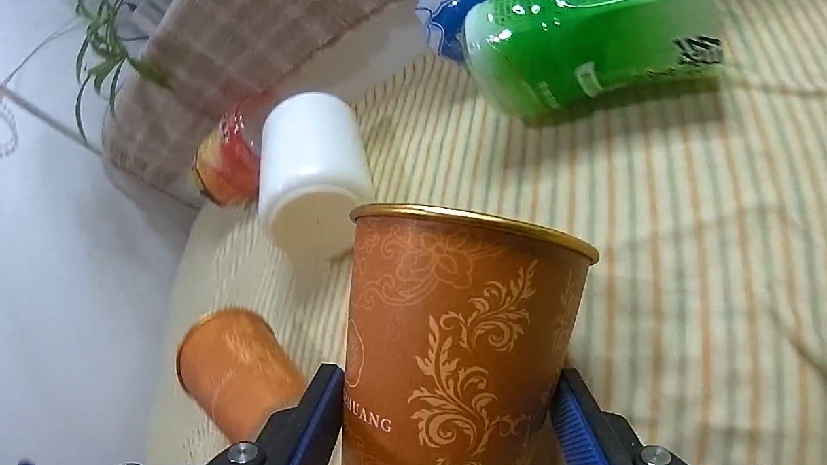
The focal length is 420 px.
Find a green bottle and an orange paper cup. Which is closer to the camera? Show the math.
Green bottle: pixel (638, 21), depth ~ 13.8 cm
Orange paper cup: pixel (465, 304), depth ~ 8.7 cm
Comparison: 8.7 < 13.8
Answer: orange paper cup
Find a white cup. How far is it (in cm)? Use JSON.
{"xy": [313, 171], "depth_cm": 21.8}
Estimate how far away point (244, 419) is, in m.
0.175
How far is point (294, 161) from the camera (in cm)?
22.5
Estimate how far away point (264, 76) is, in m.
0.329
